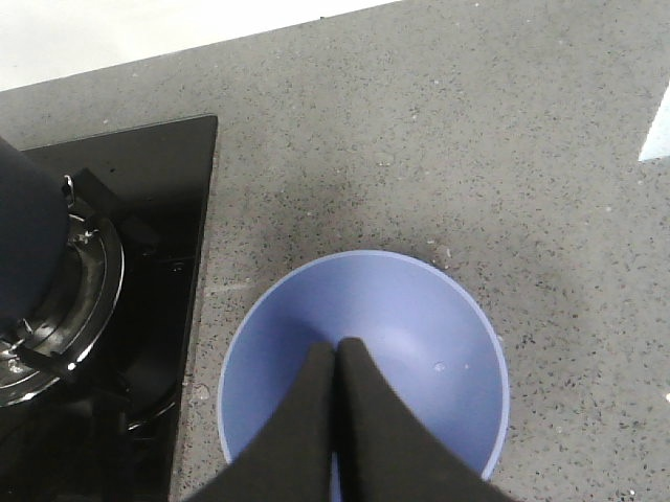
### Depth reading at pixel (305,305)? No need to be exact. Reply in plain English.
The estimated depth of pixel (305,305) from the camera is 0.31 m.

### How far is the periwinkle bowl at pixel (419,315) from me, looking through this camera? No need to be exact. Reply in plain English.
The periwinkle bowl at pixel (419,315) sits 0.31 m from the camera.

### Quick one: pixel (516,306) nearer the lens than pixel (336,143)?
Yes.

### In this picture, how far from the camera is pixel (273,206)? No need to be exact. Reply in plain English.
Pixel (273,206) is at a depth of 0.42 m.

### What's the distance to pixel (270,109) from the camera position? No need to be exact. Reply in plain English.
The z-distance from the camera to pixel (270,109) is 0.47 m.

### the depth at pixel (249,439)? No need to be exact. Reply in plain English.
Looking through the camera, pixel (249,439) is about 0.28 m away.

